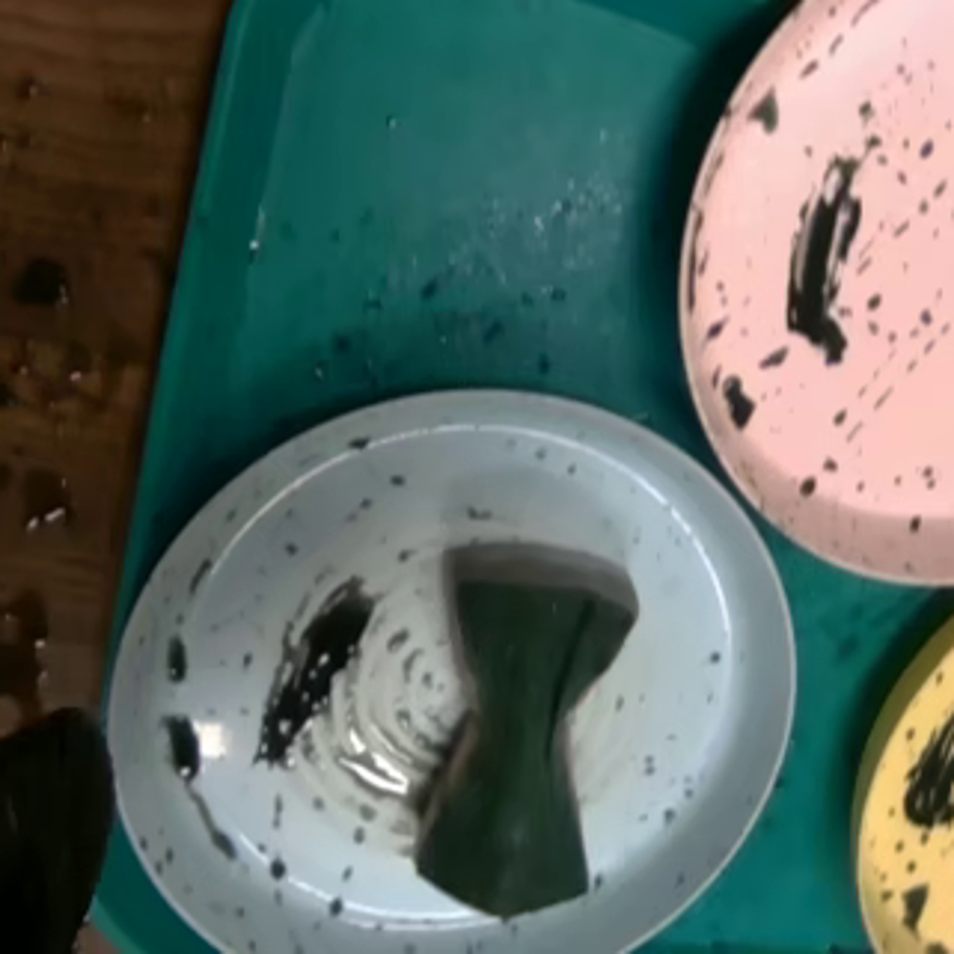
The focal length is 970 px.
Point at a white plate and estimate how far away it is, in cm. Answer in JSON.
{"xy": [420, 477], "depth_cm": 26.3}
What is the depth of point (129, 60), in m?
0.23
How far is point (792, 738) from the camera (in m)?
0.31
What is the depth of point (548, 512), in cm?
27.4
